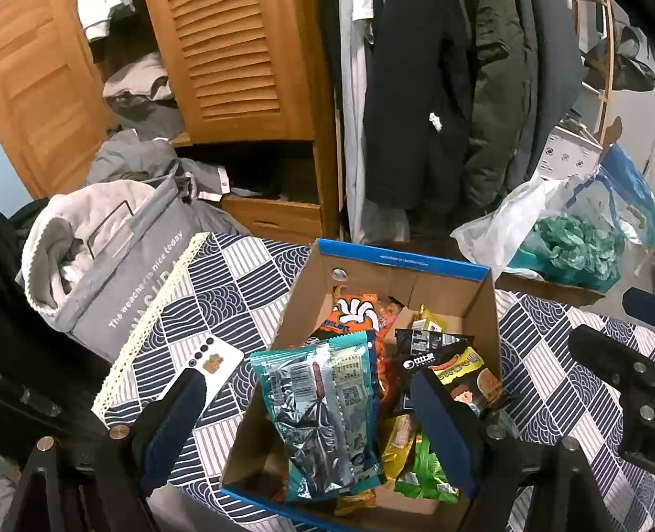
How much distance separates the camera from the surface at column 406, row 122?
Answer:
Close to 19.3 in.
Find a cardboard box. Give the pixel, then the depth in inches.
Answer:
column 400, row 268, 14.0 in
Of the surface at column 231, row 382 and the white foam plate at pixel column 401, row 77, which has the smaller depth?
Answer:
I can't answer that: there isn't a white foam plate in the photo.
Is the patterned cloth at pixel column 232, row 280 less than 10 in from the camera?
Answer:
No
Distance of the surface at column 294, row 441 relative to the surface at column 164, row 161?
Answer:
My estimate is 29.8 in.
